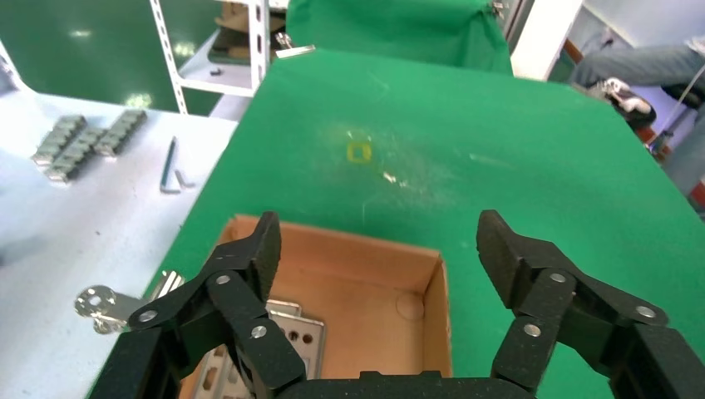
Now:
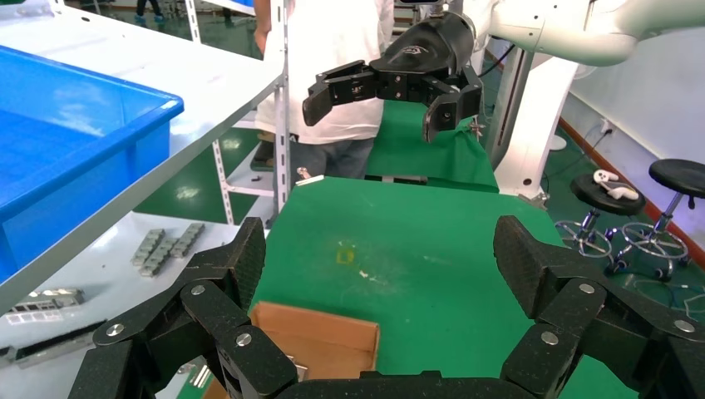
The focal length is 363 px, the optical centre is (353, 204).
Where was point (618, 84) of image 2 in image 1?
out of view
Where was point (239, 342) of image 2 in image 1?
on the gripper
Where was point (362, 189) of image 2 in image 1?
[369, 65]
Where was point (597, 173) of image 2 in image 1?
[608, 82]
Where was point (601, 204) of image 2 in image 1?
hidden
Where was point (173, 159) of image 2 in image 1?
out of view
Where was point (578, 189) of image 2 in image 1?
hidden
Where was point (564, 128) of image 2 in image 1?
hidden
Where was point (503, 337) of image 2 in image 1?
[600, 267]
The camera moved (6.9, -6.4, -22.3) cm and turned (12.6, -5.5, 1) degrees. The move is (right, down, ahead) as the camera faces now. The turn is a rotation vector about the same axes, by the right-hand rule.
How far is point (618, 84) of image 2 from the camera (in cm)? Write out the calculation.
In image 1: out of view, so can't triangulate
Estimated depth ~ 280.3 cm
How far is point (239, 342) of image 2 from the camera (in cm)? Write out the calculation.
In image 1: it moves with the camera, so can't triangulate
Estimated depth ~ 8.6 cm
